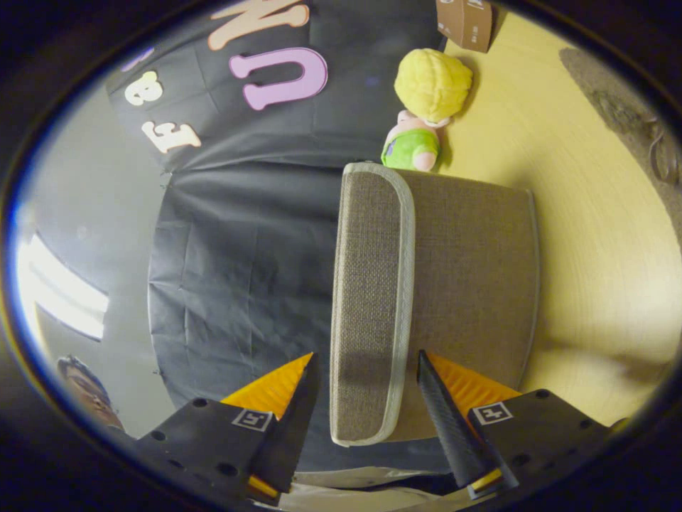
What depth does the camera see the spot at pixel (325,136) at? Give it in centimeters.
It's roughly 75.8 centimeters from the lens.
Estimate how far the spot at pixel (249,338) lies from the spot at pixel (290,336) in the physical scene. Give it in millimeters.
Best guess: 201 millimeters.
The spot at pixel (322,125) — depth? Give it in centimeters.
Somewhere near 70.8 centimeters.
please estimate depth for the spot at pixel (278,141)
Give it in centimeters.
The spot at pixel (278,141) sits about 80.6 centimeters away.
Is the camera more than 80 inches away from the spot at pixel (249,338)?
no
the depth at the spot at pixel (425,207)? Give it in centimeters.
Looks like 13.7 centimeters.
